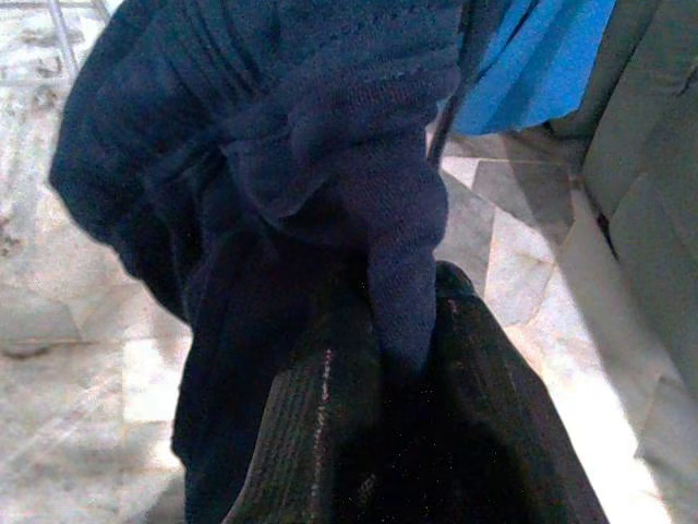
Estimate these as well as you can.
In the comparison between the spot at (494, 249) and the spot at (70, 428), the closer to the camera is the spot at (70, 428).
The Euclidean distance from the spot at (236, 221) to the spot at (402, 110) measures 65mm.
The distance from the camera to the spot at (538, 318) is 854mm.
